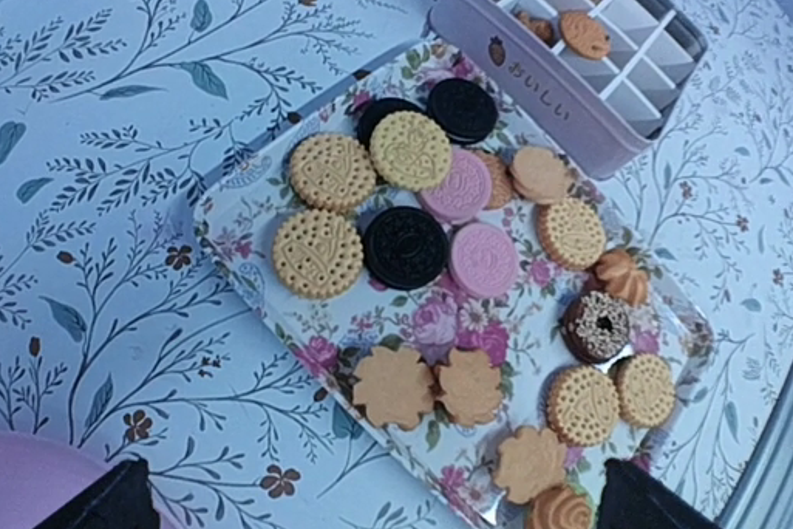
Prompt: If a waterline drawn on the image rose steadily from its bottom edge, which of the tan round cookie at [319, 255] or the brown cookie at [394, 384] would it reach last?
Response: The tan round cookie

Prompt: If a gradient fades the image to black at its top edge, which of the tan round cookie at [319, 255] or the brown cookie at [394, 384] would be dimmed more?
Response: The tan round cookie

